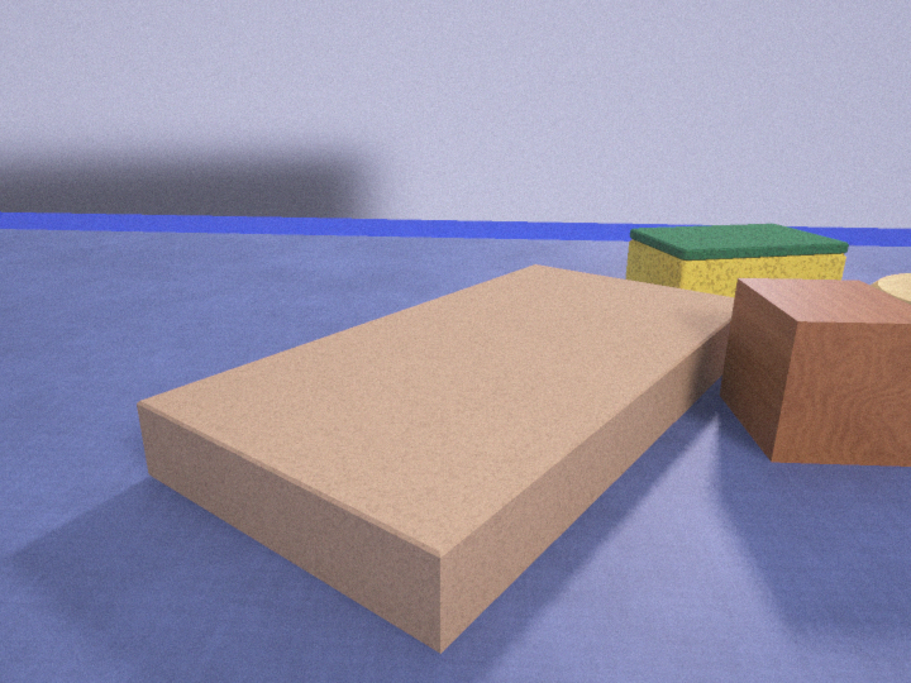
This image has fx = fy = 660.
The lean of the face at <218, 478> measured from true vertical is 0°.
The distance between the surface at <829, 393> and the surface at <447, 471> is 127 mm.
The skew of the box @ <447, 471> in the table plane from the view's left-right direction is 53°.
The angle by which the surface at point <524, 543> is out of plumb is 0°.
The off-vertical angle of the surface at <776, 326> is 0°.
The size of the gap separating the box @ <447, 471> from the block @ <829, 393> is 5 mm.
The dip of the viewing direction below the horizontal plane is 20°.
